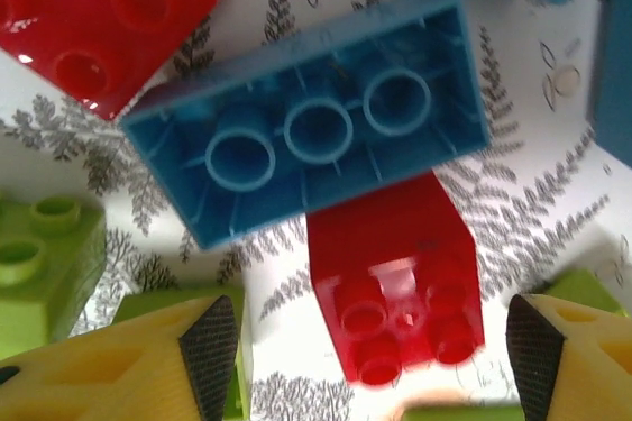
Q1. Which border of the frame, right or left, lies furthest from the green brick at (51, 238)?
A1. right

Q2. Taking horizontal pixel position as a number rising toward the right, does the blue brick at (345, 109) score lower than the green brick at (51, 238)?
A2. no

